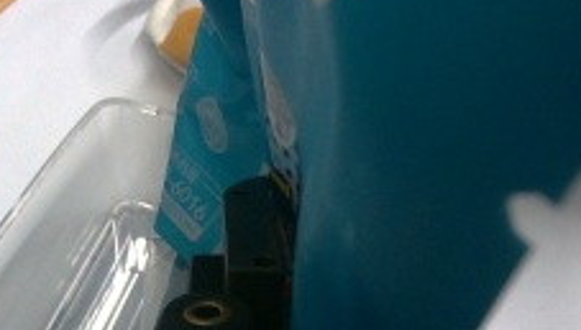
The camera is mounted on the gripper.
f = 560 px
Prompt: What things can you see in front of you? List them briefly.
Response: Blue packaging, clear plastic container, black part with a brass-coloured hole, white and orange-yellow object, white surface.

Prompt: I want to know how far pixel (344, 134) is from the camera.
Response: 57 mm.

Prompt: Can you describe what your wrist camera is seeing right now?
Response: A glossy teal-blue surface fills much of the right side, very close to my camera, with blue packaging marked with white print beside it. A clear plastic container sits at the lower left on a white surface, and a black part with a round brass-coloured hole is at the bottom. A blurry white and orange-yellow object is partly visible near the top.

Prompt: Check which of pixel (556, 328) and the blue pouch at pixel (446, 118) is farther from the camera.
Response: Pixel (556, 328).

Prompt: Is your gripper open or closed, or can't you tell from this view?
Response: Can't tell from this view.

